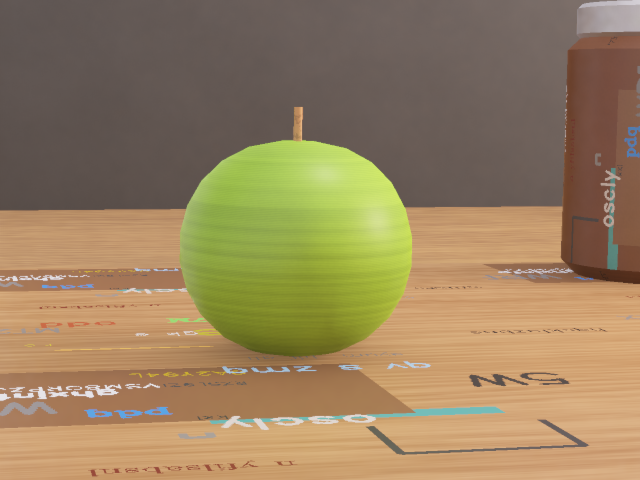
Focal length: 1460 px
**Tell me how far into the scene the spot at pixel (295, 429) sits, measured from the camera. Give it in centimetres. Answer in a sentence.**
It's roughly 34.4 cm from the lens.

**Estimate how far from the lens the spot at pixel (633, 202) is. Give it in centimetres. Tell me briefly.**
Somewhere near 60.6 cm.

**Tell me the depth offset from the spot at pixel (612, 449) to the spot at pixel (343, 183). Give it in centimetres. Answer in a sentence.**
The spot at pixel (343, 183) is farther by 8.3 cm.

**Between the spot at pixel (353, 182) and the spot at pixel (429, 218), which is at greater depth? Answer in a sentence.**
The spot at pixel (429, 218) is the farther one.

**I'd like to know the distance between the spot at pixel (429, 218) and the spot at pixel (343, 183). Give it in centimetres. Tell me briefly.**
roughly 53.0 cm

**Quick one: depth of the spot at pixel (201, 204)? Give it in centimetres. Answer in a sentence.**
Its depth is about 42.0 cm.

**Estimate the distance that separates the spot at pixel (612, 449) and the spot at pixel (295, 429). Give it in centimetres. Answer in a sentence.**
I get 7.3 cm.

